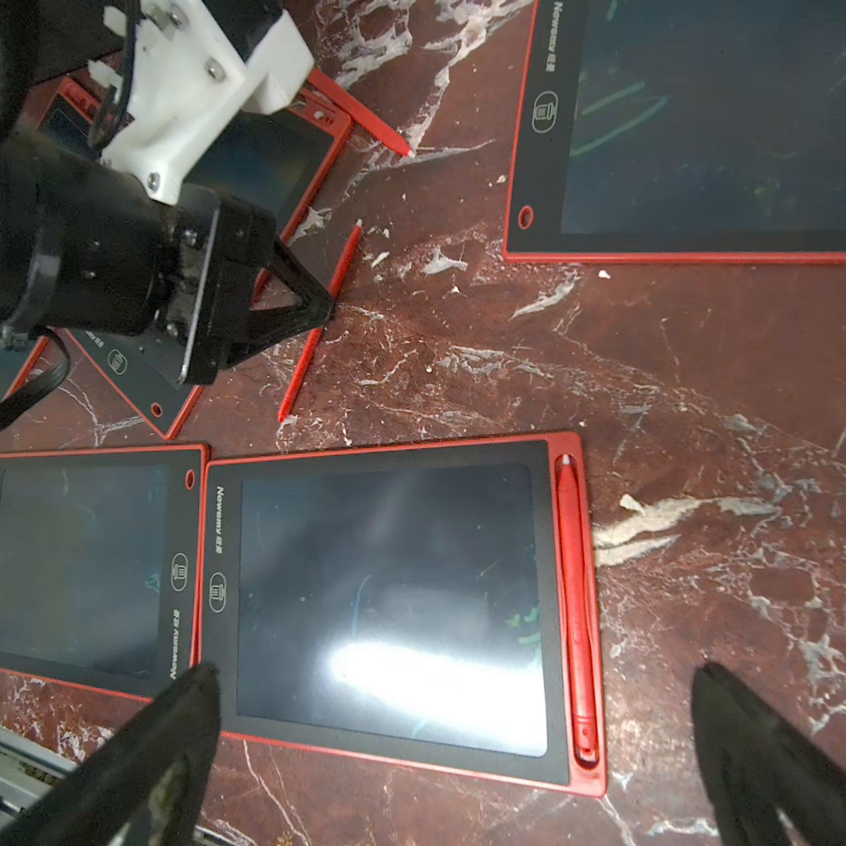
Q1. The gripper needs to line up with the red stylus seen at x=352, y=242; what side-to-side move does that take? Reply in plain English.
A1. I need to move sideways to line up with the red stylus seen at x=352, y=242, and the move is 60mm left.

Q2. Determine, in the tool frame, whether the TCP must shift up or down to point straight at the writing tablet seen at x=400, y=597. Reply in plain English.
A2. In the gripper's own frame, pointing straight at the writing tablet seen at x=400, y=597 requires the gripper to move down.

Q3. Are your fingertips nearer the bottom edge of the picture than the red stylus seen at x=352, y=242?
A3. Yes.

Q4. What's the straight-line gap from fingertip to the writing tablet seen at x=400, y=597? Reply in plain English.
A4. Distance from the claw tips to the writing tablet seen at x=400, y=597 is estimated at 151mm.

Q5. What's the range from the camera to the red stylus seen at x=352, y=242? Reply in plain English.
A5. Seen from the camera, the red stylus seen at x=352, y=242 lies at a depth of 278mm.

